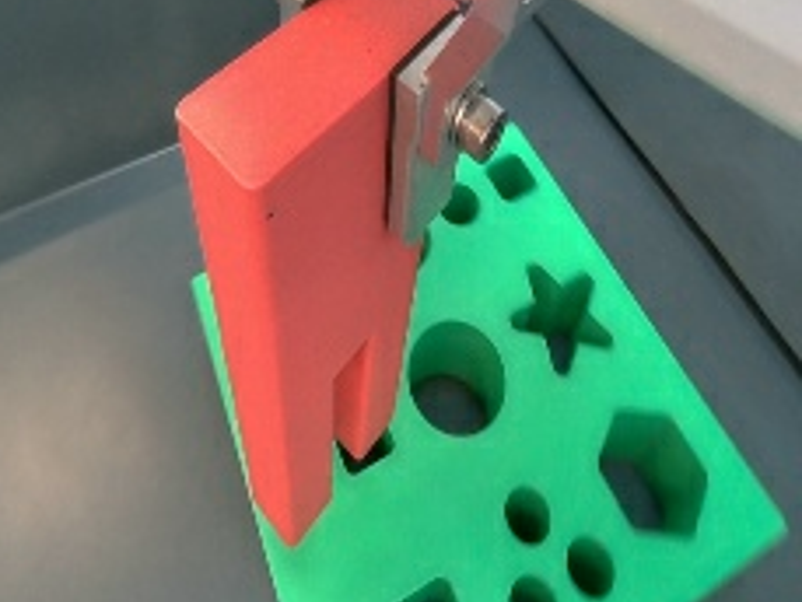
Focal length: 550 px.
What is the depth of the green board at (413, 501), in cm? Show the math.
True size ≈ 22.6 cm
Edges: (276, 595), (655, 336)
Size in the image = √((655 − 276)² + (595 − 336)²) = 459 px
Distance = focal length × true size ÷ size in the image = 550 × 22.6 ÷ 459 = 27.1 cm
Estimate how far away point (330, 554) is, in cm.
25.9
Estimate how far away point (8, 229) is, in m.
0.413
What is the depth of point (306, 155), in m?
0.105
